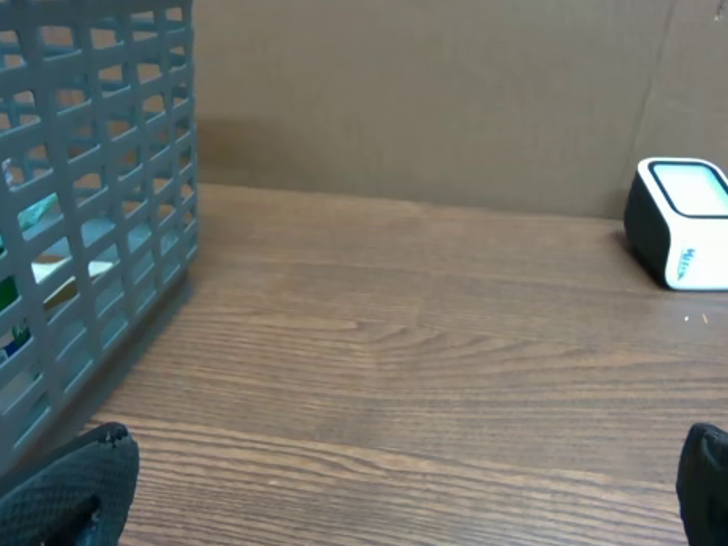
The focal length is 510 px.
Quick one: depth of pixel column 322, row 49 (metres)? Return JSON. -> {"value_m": 0.578}
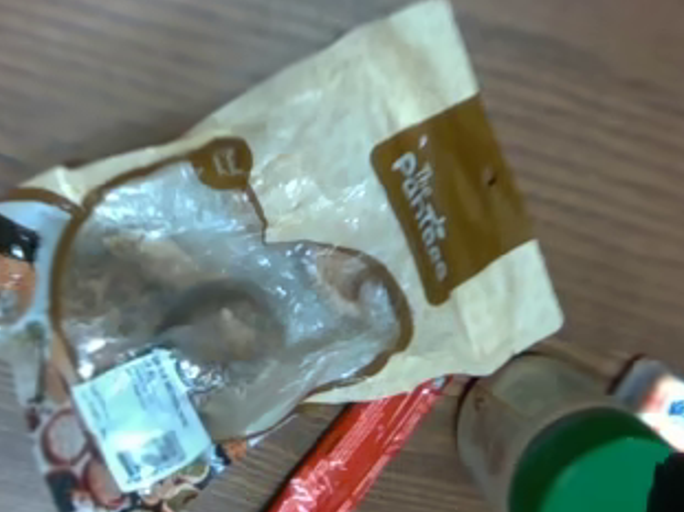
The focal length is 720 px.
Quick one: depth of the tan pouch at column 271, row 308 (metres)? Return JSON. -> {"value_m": 0.285}
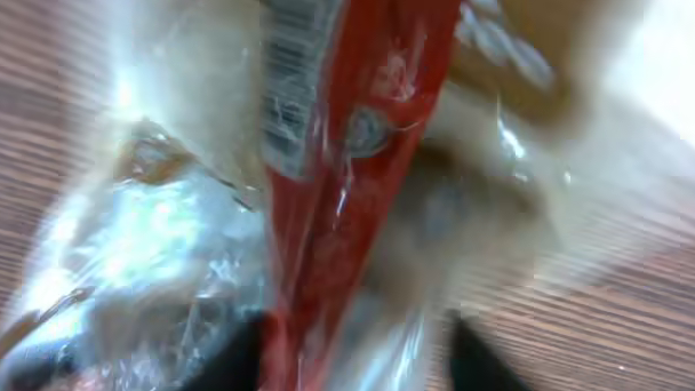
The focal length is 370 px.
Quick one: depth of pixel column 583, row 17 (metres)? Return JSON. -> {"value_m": 0.101}
